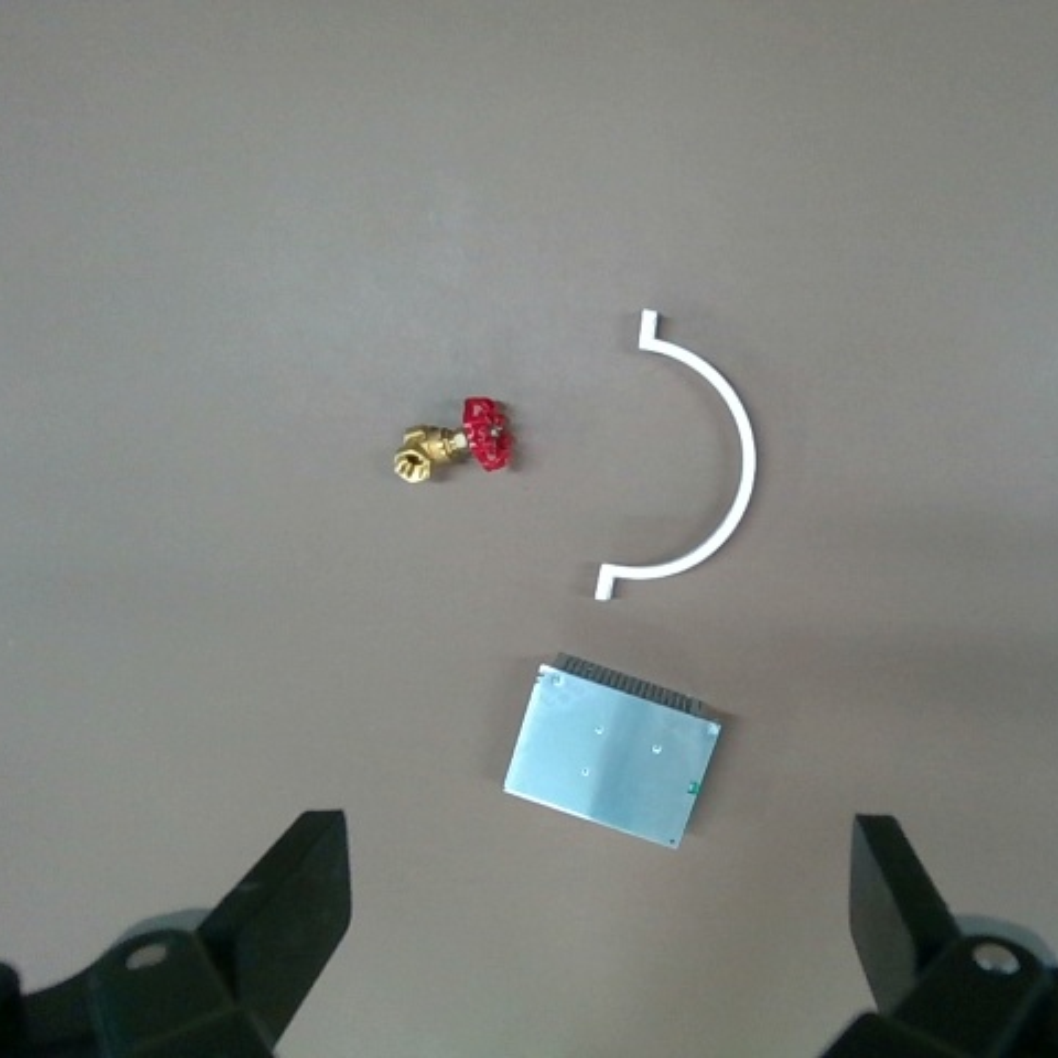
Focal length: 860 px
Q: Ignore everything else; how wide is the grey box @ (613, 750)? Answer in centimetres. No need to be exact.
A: 13 cm
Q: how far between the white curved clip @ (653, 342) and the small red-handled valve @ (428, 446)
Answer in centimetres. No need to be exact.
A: 17 cm
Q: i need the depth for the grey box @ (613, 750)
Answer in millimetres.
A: 590 mm
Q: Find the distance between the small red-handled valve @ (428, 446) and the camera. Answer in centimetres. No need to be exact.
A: 58 cm
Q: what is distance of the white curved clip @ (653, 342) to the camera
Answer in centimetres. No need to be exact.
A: 56 cm
